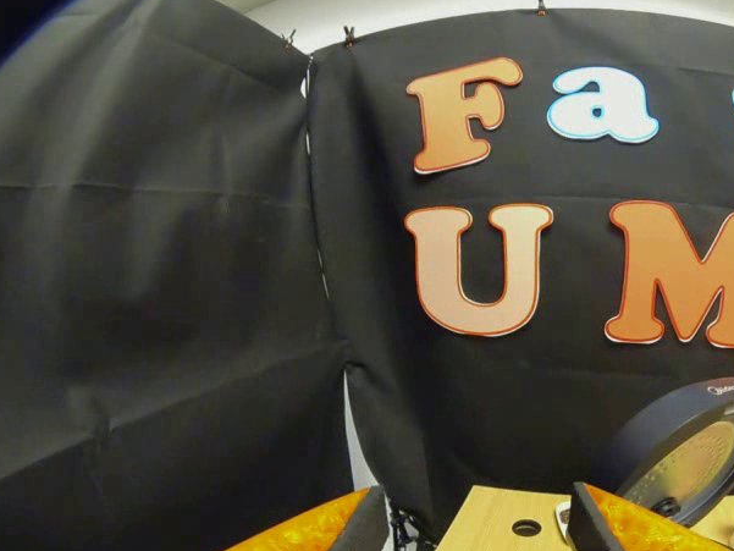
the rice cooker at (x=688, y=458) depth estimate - 226 mm
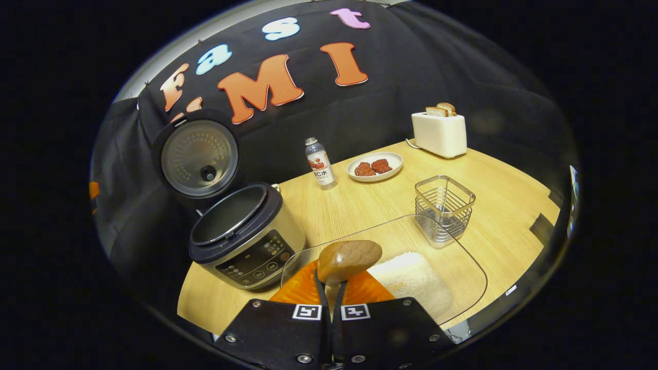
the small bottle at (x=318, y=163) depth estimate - 522 mm
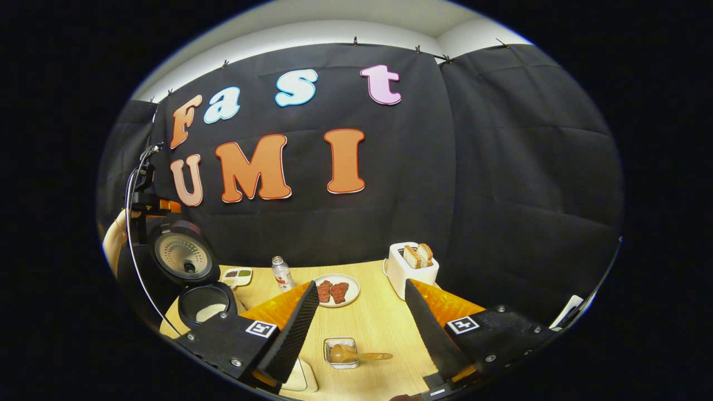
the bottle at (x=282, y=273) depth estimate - 540 mm
